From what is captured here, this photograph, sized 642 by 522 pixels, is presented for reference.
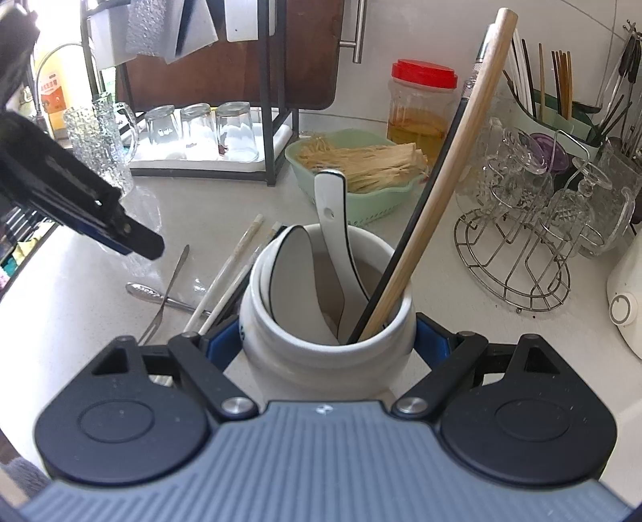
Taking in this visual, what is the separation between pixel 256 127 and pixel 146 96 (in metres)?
0.197

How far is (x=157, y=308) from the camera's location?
0.816ft

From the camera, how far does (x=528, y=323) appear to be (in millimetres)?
252

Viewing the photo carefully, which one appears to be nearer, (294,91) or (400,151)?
(400,151)

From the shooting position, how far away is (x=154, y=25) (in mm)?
245

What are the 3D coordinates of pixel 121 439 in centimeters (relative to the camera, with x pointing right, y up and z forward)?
(-4.0, -3.7, 3.9)

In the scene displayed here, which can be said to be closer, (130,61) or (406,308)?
(406,308)

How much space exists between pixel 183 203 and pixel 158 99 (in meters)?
0.189

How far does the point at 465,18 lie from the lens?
30.3 centimetres

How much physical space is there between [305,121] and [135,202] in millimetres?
304

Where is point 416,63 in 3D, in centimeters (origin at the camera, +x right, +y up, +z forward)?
(12.3, 25.3, 32.9)

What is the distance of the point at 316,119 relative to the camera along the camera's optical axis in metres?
0.471

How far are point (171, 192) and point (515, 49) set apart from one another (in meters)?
0.515

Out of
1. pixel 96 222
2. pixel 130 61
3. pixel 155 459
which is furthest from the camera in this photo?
pixel 130 61

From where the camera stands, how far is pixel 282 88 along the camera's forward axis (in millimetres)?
310

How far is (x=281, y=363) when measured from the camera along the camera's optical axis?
0.321ft

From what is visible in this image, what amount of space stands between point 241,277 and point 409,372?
0.572 feet

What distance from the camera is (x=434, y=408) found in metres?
0.058

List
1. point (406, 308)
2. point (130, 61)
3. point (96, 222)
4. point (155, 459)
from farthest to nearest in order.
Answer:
point (130, 61), point (96, 222), point (406, 308), point (155, 459)

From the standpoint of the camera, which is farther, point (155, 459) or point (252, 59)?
point (252, 59)

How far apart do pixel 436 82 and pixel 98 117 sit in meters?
0.437

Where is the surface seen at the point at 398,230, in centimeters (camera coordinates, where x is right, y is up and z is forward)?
(8.6, 2.4, 33.9)

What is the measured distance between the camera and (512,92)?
12.56 inches
